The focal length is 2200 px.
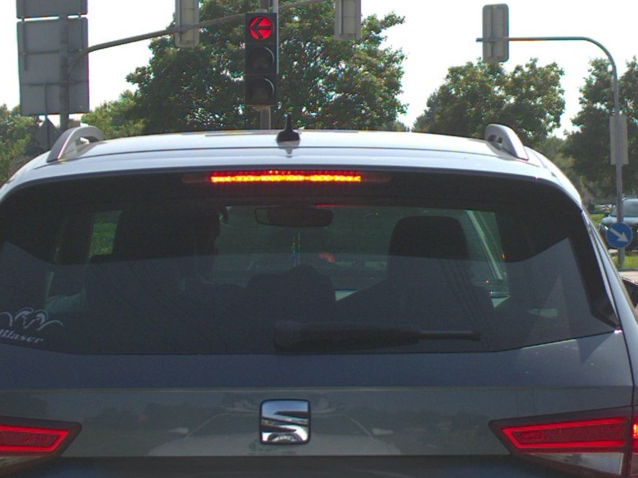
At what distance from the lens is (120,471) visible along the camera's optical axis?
13.1 ft

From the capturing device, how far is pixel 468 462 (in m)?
3.99

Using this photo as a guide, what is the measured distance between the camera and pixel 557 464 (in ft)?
13.2

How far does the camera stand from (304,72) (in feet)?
230

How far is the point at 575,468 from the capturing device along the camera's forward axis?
4055 mm

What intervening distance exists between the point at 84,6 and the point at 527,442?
4917 centimetres

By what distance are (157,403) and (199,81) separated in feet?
210

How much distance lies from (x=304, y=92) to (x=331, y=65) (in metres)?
1.53

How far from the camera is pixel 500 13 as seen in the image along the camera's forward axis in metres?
51.3

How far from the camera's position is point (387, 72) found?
224 ft

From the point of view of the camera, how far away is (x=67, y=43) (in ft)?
173

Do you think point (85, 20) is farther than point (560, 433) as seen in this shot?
Yes

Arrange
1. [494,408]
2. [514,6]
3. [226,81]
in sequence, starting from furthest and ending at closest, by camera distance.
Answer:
1. [226,81]
2. [514,6]
3. [494,408]

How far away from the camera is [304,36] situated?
6766 centimetres

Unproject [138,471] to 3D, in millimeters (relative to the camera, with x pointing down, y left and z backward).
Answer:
(421, 328, -4020)

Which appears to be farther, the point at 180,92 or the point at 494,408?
the point at 180,92

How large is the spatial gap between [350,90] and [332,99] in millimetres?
1454

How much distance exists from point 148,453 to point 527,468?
2.25 feet

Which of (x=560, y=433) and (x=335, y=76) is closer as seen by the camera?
(x=560, y=433)

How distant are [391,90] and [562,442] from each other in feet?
210

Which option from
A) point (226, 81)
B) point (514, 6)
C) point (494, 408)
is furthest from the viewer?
point (226, 81)

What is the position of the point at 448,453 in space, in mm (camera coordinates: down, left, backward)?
(383, -233, -3968)

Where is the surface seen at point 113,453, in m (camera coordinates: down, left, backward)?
(0.39, 0.37, -4.01)
